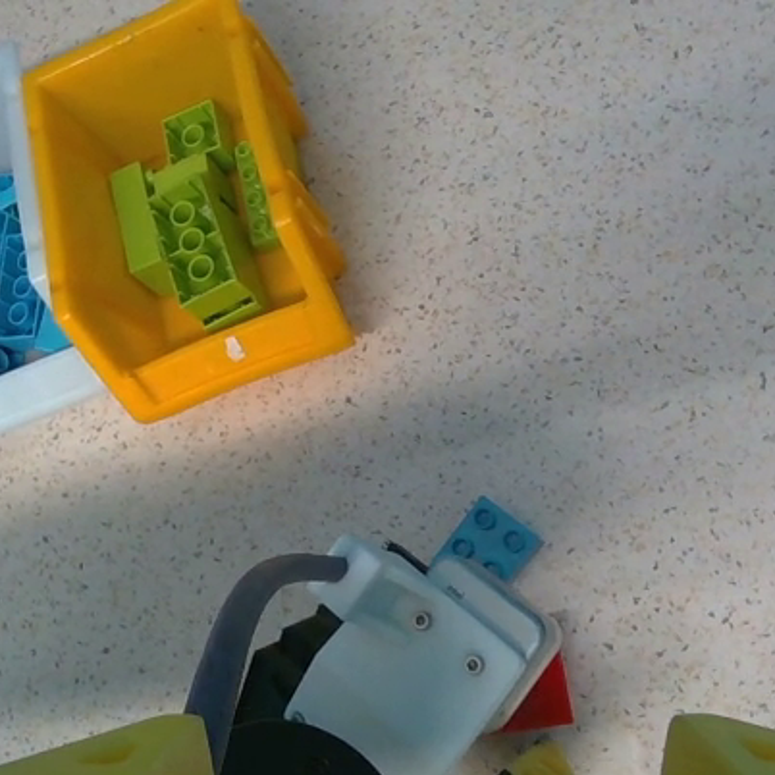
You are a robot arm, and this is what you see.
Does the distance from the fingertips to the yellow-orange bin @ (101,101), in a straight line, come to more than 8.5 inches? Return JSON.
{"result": true}
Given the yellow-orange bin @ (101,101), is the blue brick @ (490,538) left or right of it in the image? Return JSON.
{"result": "right"}
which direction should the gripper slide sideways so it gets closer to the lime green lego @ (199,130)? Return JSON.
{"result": "left"}
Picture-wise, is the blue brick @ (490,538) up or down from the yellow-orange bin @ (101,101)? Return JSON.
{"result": "down"}
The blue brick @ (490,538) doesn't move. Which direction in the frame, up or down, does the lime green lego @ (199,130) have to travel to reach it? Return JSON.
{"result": "down"}
